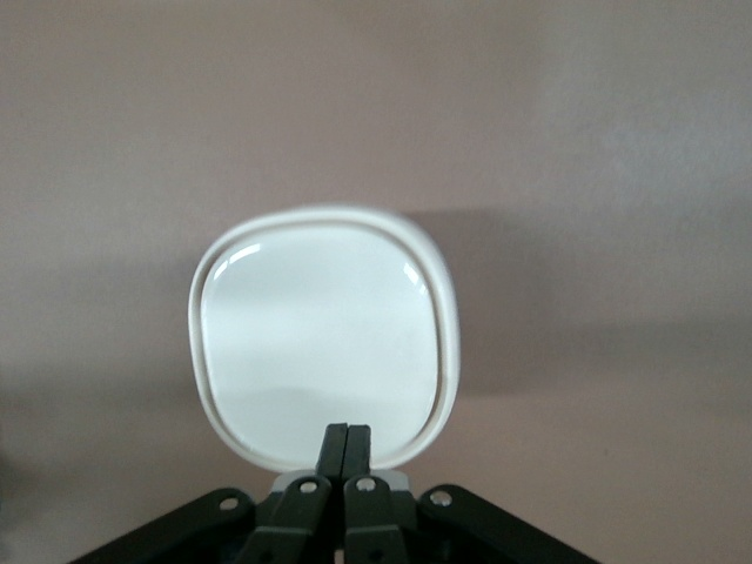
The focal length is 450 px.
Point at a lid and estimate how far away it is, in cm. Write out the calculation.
Pixel: (322, 310)
Opposite edges: (191, 342), (457, 333)
Size in pixels = sqrt((457 - 191)^2 + (342 - 333)^2) = 266 px
Actual size: about 12.8 cm
Depth = focal length * actual size / size in pixels = 450 * 12.8 / 266 = 21.7 cm
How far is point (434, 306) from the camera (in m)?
0.206
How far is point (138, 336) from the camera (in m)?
0.379
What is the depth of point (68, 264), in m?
0.379
